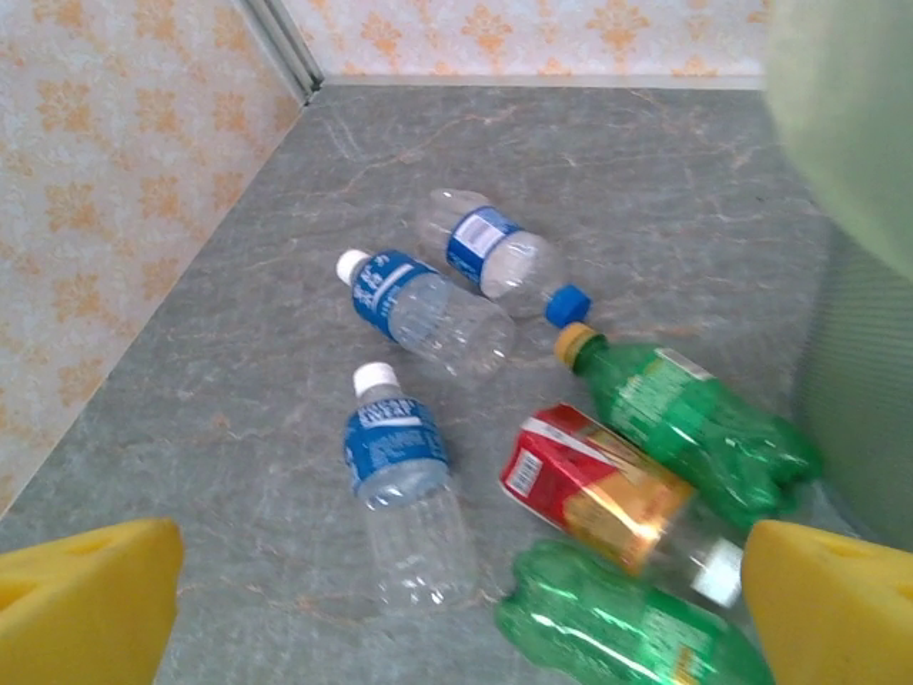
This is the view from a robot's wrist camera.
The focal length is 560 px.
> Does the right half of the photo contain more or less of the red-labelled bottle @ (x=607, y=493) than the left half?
more
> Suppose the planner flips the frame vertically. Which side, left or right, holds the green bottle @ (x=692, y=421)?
right
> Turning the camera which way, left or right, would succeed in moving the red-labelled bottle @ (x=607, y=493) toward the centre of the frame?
right
